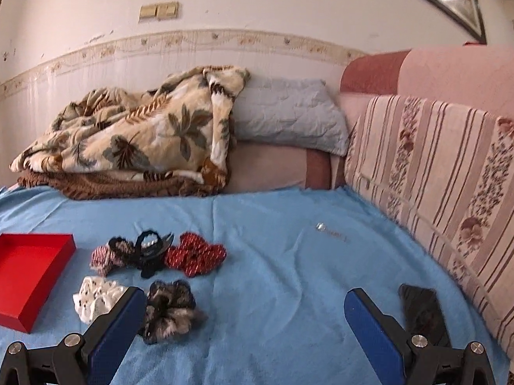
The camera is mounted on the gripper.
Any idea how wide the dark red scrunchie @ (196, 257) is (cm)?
Around 7.8 centimetres.

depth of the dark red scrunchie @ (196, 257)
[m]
Around 0.385 metres.

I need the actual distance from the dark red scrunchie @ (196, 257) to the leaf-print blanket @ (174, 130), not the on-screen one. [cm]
Around 39.1 centimetres.

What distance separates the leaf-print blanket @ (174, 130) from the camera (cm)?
Around 60.3 centimetres.

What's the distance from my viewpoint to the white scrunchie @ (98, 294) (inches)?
Around 10.9 inches.

